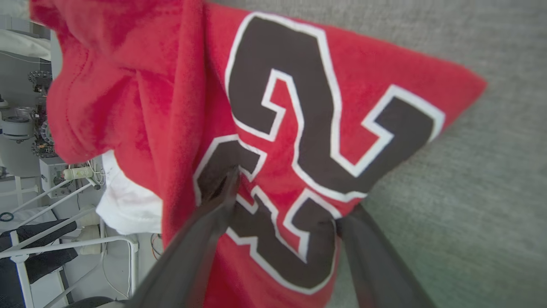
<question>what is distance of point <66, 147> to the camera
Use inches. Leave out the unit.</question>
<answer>6.0</answer>
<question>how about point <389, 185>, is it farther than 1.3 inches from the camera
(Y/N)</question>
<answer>Y.</answer>
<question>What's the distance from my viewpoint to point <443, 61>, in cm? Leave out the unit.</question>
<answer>5.6</answer>
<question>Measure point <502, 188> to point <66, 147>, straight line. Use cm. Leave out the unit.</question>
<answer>24.0</answer>
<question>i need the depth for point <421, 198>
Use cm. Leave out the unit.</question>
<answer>6.8</answer>
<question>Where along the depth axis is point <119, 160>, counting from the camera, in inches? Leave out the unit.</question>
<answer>5.6</answer>
